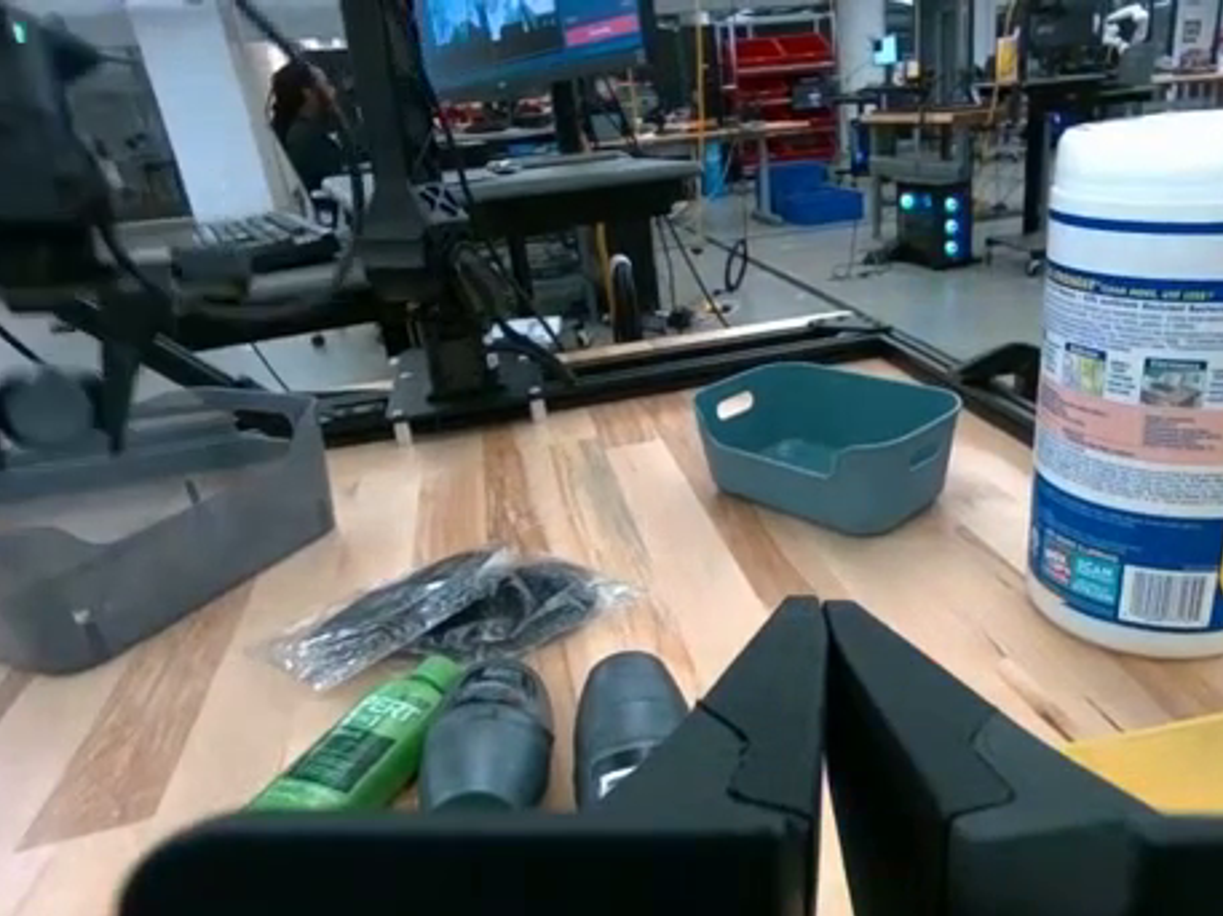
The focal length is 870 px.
From the image, the width of the teal container at (860, 470) is estimated at 6 inches.
The camera is separated from the teal container at (860, 470) by 18 inches.
The green mini bottle at (349, 775) is at a depth of 12 inches.
Straight-line distance, the green mini bottle at (349, 775) to the teal container at (860, 470): 11 inches.
